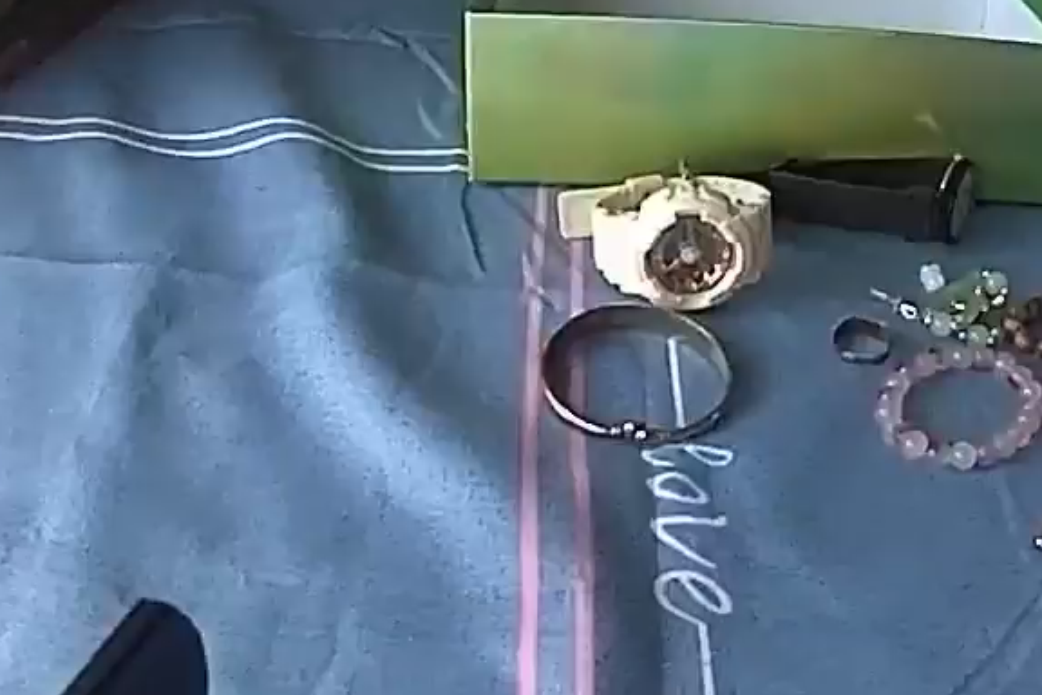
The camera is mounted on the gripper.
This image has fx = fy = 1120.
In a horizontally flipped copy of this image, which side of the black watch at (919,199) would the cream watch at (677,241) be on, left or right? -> Right
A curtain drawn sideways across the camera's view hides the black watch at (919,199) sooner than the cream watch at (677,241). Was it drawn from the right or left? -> Right
